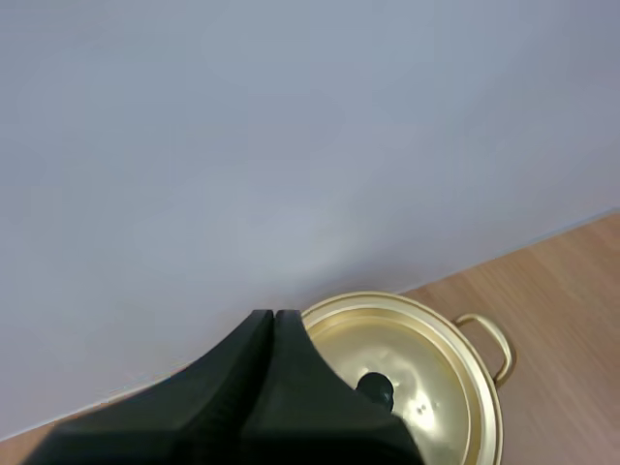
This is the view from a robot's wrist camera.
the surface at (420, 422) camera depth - 26.1 cm.
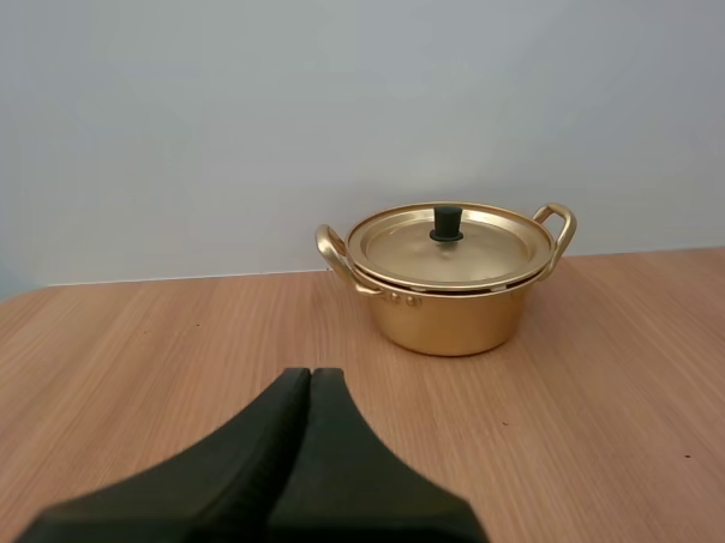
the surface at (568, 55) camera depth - 42.2 cm.
